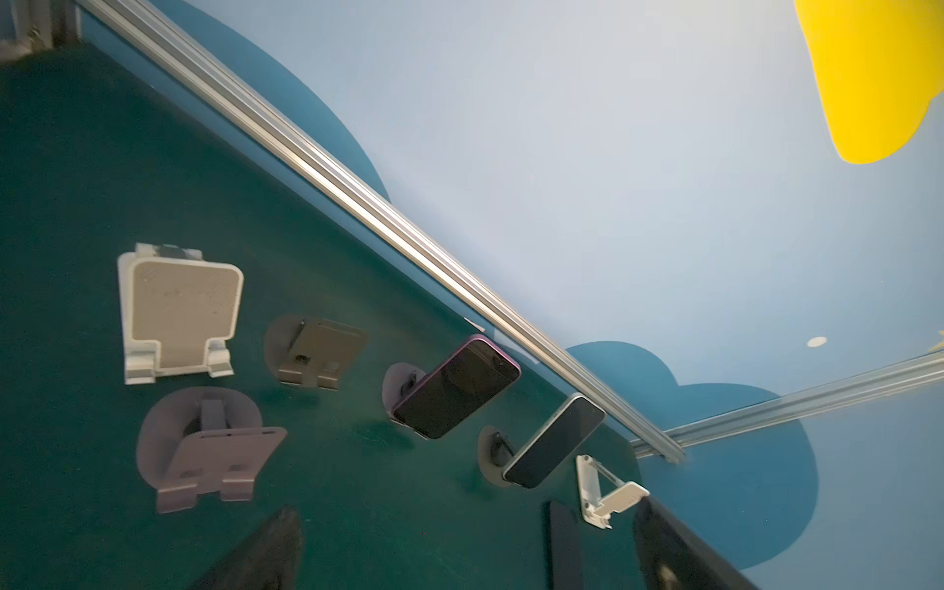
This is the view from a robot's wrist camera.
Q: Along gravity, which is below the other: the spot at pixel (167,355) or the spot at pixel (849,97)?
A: The spot at pixel (167,355)
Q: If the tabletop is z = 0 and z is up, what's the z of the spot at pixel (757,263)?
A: Around 37.6 cm
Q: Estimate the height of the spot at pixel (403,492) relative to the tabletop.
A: Around 0.0 cm
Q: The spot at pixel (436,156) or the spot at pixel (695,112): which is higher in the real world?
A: The spot at pixel (695,112)
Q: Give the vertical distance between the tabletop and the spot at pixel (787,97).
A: Around 45.6 cm
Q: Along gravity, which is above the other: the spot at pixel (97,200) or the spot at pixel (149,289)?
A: The spot at pixel (149,289)
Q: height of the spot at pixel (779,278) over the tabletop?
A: Around 39.0 cm
